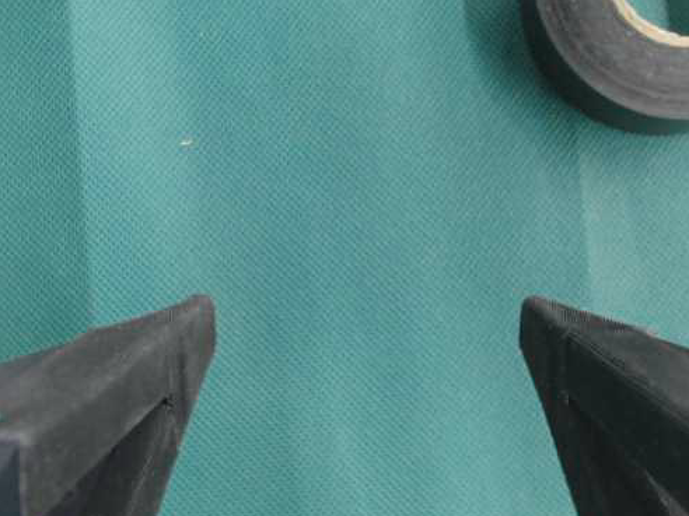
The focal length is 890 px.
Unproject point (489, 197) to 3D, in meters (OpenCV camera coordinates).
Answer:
(0.036, -0.015, 0.219)

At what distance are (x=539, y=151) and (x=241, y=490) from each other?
0.361 feet

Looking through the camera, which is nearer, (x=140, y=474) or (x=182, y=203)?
(x=140, y=474)

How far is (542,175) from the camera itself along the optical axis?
0.720ft

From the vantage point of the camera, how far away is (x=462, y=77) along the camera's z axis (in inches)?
8.73

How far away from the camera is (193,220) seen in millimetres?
219

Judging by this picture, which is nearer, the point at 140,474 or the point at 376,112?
the point at 140,474

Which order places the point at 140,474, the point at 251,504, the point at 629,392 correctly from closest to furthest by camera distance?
the point at 629,392 → the point at 140,474 → the point at 251,504

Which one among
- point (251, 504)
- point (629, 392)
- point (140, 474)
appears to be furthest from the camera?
point (251, 504)

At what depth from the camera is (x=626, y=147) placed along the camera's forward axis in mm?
220

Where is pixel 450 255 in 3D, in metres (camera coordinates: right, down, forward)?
(0.026, -0.001, 0.218)

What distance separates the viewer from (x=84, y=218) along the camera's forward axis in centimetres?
21.9

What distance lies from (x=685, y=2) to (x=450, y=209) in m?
0.078

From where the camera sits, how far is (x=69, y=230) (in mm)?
219

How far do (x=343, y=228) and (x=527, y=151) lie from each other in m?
0.049

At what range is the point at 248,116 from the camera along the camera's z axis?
221mm

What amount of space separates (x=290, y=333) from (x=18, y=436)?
0.124 meters

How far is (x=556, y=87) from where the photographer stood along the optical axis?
0.219m

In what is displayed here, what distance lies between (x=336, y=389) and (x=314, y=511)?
0.097ft

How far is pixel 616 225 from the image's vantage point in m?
0.218

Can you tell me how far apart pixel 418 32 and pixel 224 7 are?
49 mm

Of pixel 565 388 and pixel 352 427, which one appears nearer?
pixel 565 388

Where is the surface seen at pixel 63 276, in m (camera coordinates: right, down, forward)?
(-0.069, 0.004, 0.218)
